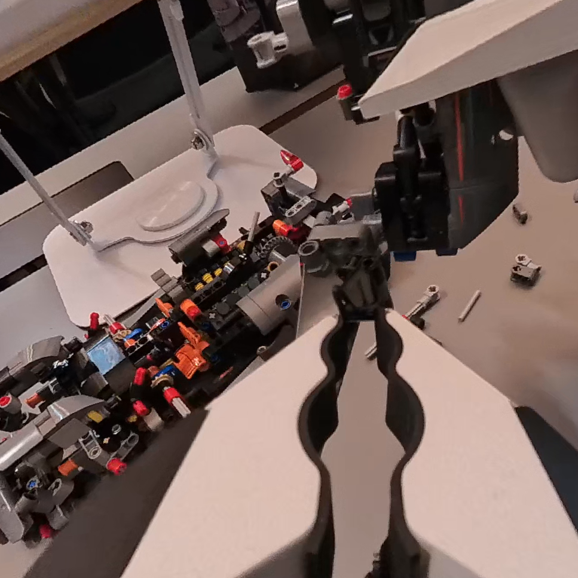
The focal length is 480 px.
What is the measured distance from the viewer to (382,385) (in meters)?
0.264

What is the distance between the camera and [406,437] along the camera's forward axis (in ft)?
0.321

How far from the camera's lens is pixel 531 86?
0.453 ft

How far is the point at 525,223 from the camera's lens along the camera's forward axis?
0.310 m

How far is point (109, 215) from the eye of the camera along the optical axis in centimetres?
48.6

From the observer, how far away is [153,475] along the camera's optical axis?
81 mm

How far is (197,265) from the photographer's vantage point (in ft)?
1.152

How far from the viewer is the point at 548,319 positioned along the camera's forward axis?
255 mm

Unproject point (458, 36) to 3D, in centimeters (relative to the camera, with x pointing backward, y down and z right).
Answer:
(-13.2, -6.5, 4.6)

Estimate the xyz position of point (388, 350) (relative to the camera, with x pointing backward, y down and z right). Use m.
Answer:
(-0.115, 0.016, 0.025)

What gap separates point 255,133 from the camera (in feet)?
1.654

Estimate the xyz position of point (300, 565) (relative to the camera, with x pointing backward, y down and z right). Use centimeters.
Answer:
(-6.4, 4.0, 0.2)
